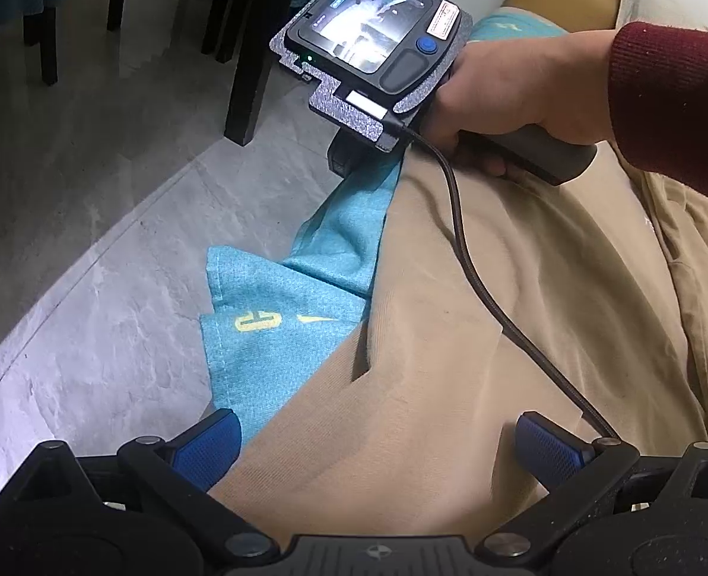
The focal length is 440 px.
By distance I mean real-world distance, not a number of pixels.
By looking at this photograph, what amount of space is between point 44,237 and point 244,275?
575 millimetres

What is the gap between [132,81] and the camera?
31.42 inches

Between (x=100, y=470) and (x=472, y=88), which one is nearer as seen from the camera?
(x=100, y=470)

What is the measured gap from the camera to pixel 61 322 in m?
0.494

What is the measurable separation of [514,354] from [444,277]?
45mm

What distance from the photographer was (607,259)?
8.85 inches

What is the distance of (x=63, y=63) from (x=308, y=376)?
41.73 inches

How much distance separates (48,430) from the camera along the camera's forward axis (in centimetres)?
41.7

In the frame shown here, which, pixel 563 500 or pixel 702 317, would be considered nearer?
pixel 563 500

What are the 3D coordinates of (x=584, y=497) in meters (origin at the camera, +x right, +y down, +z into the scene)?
(0.042, 0.038, 0.067)

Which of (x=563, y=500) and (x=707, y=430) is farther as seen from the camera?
(x=707, y=430)

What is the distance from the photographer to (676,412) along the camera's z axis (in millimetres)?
183

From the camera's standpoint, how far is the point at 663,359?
0.197 m

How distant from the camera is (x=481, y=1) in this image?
38.14 inches

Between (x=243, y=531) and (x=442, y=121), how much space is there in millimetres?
220

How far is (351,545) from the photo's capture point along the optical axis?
0.059 meters

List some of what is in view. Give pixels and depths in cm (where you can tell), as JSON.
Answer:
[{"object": "tan garment", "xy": [495, 282], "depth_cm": 20.3}, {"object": "dark table leg", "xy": [263, 44]}, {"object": "teal blanket", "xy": [269, 323], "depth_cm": 16.5}, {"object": "black cable", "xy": [468, 265]}]

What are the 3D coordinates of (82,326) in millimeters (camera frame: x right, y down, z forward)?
(-359, 46, 502)
